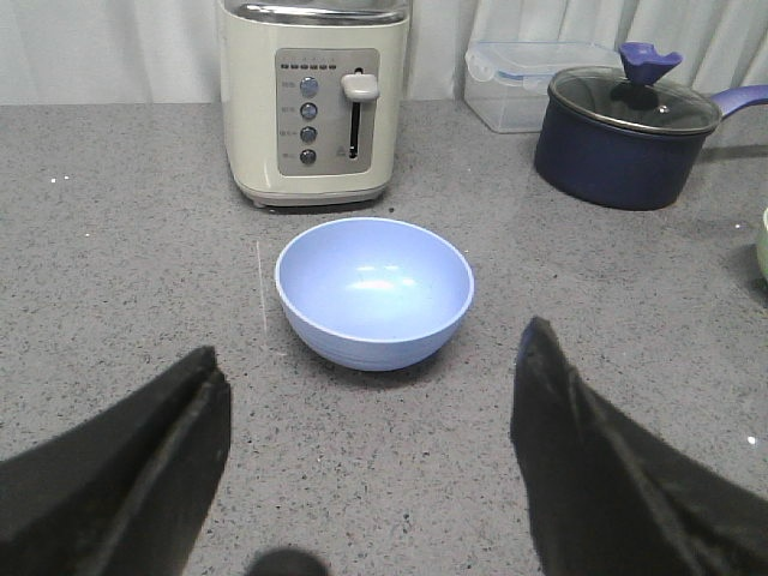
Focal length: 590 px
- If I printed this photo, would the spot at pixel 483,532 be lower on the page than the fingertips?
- yes
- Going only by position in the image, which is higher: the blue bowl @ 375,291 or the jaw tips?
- the blue bowl @ 375,291
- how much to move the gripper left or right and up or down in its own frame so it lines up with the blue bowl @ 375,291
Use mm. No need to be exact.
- 3mm to the left and 107mm down
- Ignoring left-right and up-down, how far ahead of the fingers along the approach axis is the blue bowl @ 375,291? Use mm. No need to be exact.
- 320mm
